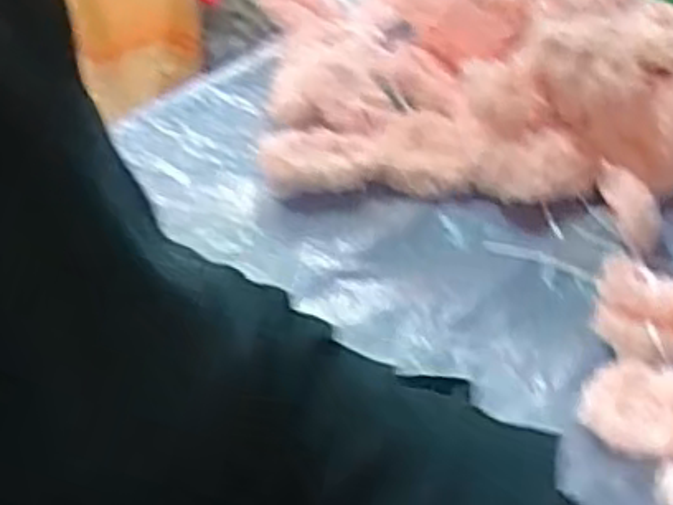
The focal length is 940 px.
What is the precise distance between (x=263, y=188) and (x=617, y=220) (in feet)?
0.896

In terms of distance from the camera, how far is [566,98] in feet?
2.344

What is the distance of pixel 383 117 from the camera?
77.2cm

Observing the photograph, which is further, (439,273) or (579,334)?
(439,273)

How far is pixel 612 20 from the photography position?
724 millimetres

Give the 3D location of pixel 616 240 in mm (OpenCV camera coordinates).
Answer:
(214, -9, 704)

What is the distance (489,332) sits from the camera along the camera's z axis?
64.0cm

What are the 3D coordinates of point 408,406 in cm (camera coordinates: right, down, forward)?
(2.8, 6.0, 37.4)

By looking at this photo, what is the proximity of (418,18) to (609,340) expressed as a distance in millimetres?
349

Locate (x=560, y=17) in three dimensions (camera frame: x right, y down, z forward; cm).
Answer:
(17.6, -18.7, 72.9)

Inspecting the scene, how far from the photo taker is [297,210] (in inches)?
28.97

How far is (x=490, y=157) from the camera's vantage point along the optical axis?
74.5cm

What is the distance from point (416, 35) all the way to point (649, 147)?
234 mm

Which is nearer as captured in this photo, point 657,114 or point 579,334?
point 579,334

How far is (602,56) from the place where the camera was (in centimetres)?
70.2

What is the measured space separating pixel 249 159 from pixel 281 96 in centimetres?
7.2

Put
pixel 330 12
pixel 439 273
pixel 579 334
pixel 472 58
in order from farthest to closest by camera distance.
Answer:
1. pixel 330 12
2. pixel 472 58
3. pixel 439 273
4. pixel 579 334

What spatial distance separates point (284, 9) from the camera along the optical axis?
0.887 m

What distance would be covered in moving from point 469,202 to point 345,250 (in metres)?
0.107

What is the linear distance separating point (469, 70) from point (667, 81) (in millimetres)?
160

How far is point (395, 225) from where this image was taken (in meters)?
0.719

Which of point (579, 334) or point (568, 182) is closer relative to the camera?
point (579, 334)

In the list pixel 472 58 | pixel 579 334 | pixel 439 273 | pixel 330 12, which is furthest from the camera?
pixel 330 12
